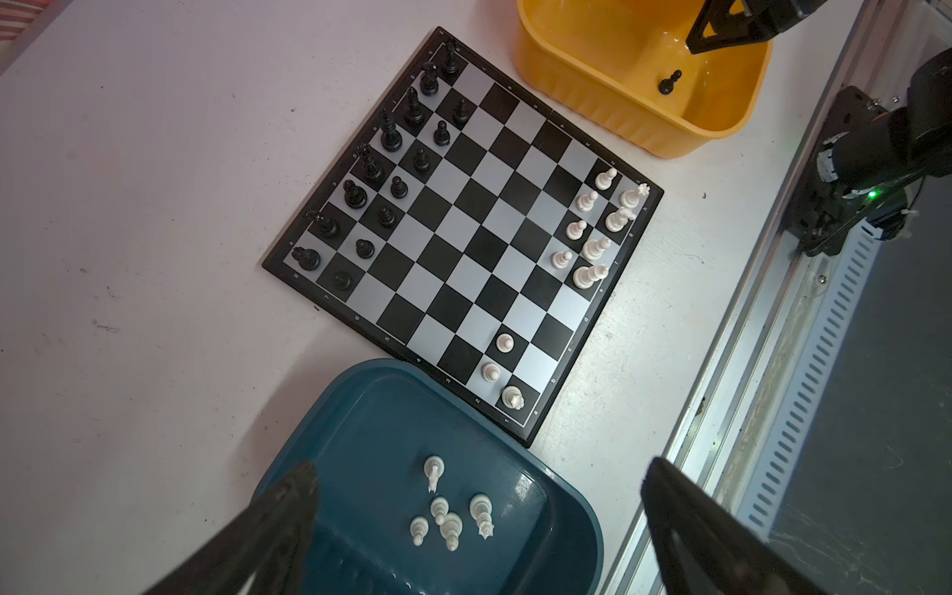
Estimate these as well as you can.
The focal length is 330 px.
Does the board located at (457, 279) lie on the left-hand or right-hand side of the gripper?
left
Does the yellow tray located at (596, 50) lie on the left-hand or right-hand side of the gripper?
right
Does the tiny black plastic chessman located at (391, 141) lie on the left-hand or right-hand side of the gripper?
left
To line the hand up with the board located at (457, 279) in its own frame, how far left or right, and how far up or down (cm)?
It's 1.5 cm to the left and 4.2 cm down.
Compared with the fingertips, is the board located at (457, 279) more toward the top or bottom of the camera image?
The board located at (457, 279) is nearer the top of the camera image than the fingertips.
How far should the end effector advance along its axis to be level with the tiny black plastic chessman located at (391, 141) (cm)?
It's 27.3 cm.
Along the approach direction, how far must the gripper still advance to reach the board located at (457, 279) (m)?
About 0.223 m.
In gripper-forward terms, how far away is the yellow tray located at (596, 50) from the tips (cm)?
38.2 cm from the fingertips.
